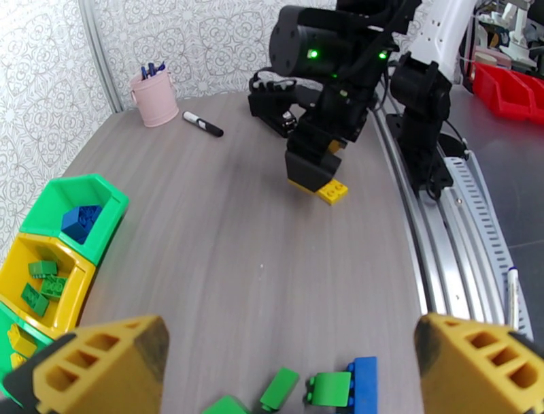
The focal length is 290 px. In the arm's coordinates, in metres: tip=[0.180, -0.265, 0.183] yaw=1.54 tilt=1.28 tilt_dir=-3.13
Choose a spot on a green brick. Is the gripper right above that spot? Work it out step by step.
Green brick: pixel (330, 389)
Where the gripper would land: (309, 389)
Error right in the picture ≈ 0.018 m
Error up in the picture ≈ -0.003 m
Picture right, in the arm's axes = (cos(yaw), sin(yaw)) = (cos(1.54), sin(1.54)) = (0.031, 1.000)
Picture up, in the arm's axes = (-sin(yaw), cos(yaw)) = (-1.000, 0.031)
Move = error right · picture right + error up · picture up = 0.018 · (0.031, 1.000) + (-0.003) · (-1.000, 0.031) = (0.004, 0.018) m
New position = tip + move = (0.180, -0.265) + (0.004, 0.018) = (0.184, -0.247) m
Length of the move = √(0.004² + 0.018²) = 0.018 m
Lined up (within 0.02 m)? 0.018 < 0.02, so yes
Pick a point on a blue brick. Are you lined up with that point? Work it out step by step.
Blue brick: pixel (365, 381)
Where the gripper would land: (309, 389)
Error right in the picture ≈ 0.047 m
Error up in the picture ≈ -0.001 m
Picture right, in the arm's axes = (cos(yaw), sin(yaw)) = (cos(1.54), sin(1.54)) = (0.031, 1.000)
Picture up, in the arm's axes = (-sin(yaw), cos(yaw)) = (-1.000, 0.031)
Move = error right · picture right + error up · picture up = 0.047 · (0.031, 1.000) + (-0.001) · (-1.000, 0.031) = (0.002, 0.047) m
New position = tip + move = (0.180, -0.265) + (0.002, 0.047) = (0.182, -0.218) m
Length of the move = √(0.002² + 0.047²) = 0.047 m
Lined up (within 0.02 m)? 0.047 ≥ 0.02, so no
